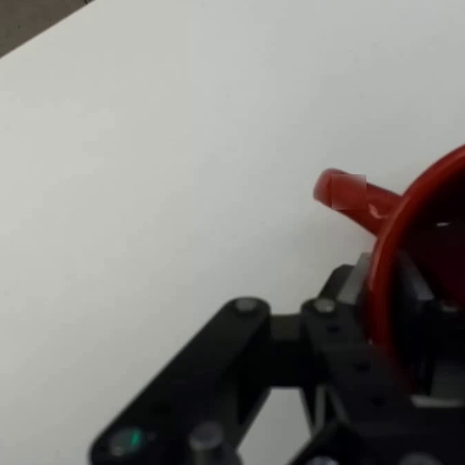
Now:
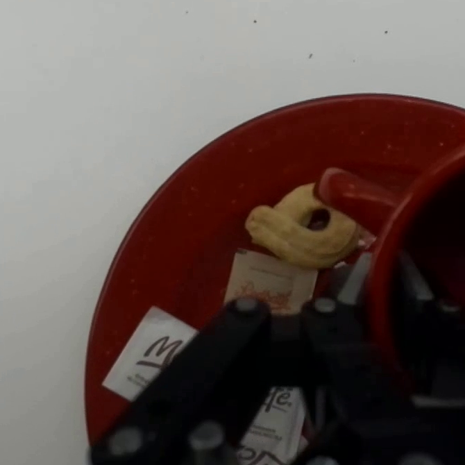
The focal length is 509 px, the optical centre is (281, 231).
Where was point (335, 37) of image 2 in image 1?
out of view
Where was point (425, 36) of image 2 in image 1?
out of view
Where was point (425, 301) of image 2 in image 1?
on the gripper
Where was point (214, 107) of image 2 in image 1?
out of view
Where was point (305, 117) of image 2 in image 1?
out of view
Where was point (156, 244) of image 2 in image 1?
out of view
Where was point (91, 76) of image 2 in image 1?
out of view
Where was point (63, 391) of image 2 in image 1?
out of view
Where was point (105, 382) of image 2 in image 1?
out of view
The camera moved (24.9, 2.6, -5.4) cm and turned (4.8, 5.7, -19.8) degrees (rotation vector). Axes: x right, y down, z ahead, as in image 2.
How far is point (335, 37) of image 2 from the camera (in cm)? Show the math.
Same point in image 1: out of view, so can't triangulate
Depth ≈ 27.9 cm
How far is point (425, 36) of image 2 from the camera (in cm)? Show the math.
Same point in image 1: out of view, so can't triangulate
Depth ≈ 27.5 cm
